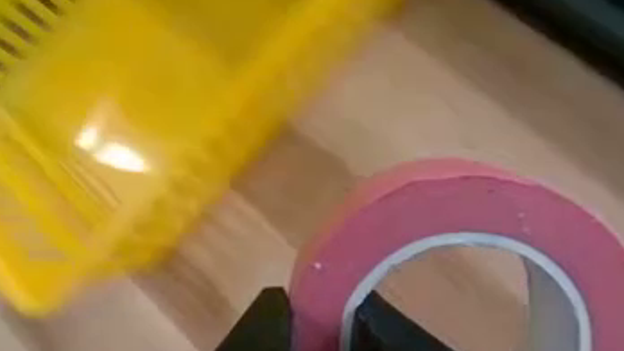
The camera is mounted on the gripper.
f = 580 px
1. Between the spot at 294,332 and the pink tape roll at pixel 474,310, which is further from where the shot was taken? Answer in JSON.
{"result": "pink tape roll at pixel 474,310"}
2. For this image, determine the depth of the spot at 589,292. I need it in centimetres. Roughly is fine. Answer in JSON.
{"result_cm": 10}
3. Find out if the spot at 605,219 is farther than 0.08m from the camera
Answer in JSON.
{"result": true}
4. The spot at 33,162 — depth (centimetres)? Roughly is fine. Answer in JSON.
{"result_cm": 19}
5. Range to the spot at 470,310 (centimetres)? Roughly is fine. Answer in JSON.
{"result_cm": 16}
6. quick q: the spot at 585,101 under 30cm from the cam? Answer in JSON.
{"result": true}
